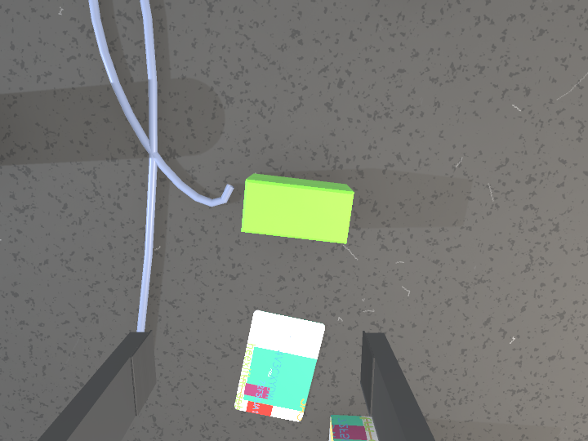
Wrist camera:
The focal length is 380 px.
Image up/down needed from the gripper axis for the block located at (296, 208): up
fingertip line-up move for the point at (562, 384) (centimeters; count left and down as positive): (-21.8, +10.1)
fingertip distance (the card) (centimeters): 15.6
TCP move to the point at (12, 89) (L/R, U/D, F/B) (centimeters; use signs: + is left and down and forward): (+17.1, -11.3, +13.3)
